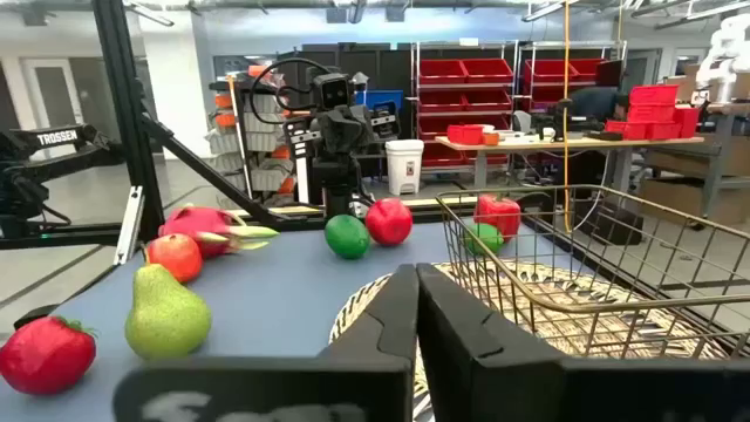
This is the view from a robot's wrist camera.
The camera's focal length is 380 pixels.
Q1. Working up from the photo's lower edge, would the lime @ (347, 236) be met sooner than the red fruit @ (48, 352)?
A) no
B) yes
A1. A

Q2. Which half of a mirrored copy of this photo contains the red apple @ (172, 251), right or left?
A) left
B) right
A2. B

Q3. If you read the photo like a line of English text, does the red apple come before or after the middle?
A) after
B) before
A3. B

Q4. Rebuilding this photo as paper cutout layers, should the red apple be placed in front of the red fruit @ (48, 352)?
A) yes
B) no
A4. B

Q5. After rotating the image 180 degrees, does the pear appear to the left of the lime?
A) no
B) yes
A5. A

Q6. To place a cup beside the red fruit @ (48, 352) on the side away from the lime, should it go left or right of the red fruit @ (48, 352) in the image?
A) right
B) left
A6. B

